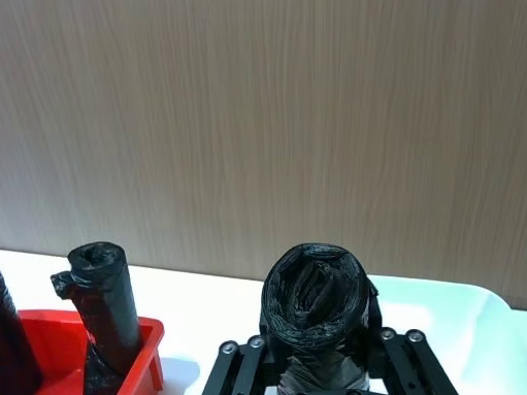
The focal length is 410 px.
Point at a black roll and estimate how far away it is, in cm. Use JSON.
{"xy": [317, 293], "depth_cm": 13.7}
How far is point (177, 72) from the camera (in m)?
0.443
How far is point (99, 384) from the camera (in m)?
0.351
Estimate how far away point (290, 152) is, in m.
0.461
